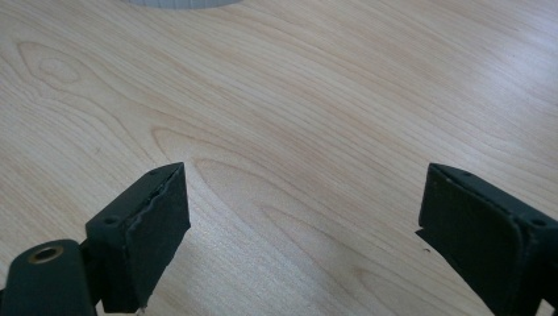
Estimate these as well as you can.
The smooth pale wood-grain desk at <329, 99> sits 0.174 meters from the camera.
From the lens, the spot at pixel <125, 137> is about 0.138 meters away.
Measured from the camera, the closer of the spot at pixel <198, 21> and the spot at pixel <78, 115> is the spot at pixel <78, 115>.
Looking through the camera, the spot at pixel <308, 236> is about 0.126 meters away.
The spot at pixel <182, 167> is at a depth of 0.093 meters.
In the comparison between the spot at pixel <44, 202> and the spot at pixel <444, 26>, the closer to the camera is the spot at pixel <44, 202>.
